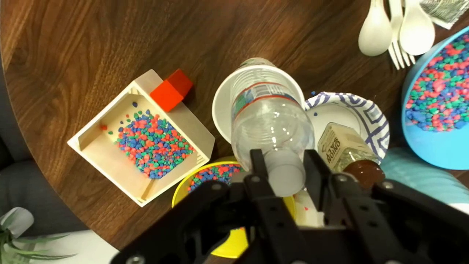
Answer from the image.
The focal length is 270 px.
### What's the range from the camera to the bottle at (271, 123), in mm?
188

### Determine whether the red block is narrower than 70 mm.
yes

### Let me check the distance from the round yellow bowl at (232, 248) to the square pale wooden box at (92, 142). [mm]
266

